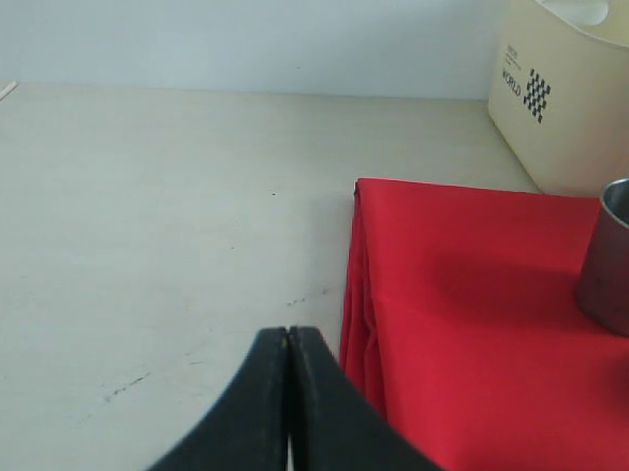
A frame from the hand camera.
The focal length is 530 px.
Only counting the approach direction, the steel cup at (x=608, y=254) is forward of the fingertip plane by 0.190 meters.
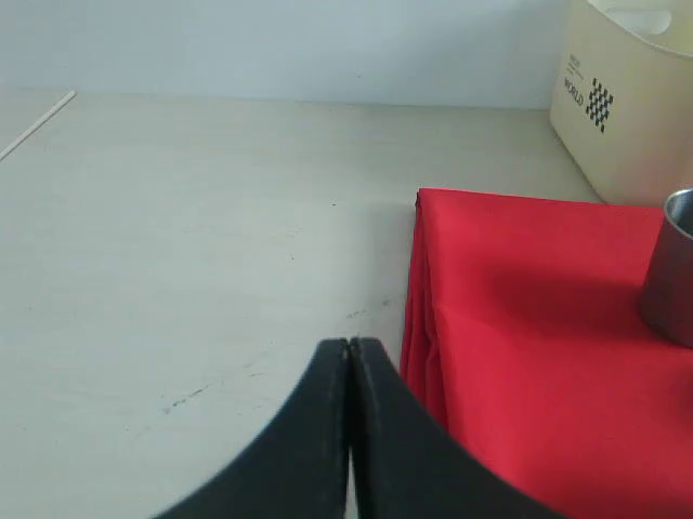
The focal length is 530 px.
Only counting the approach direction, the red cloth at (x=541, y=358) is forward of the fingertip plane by 0.174 meters.
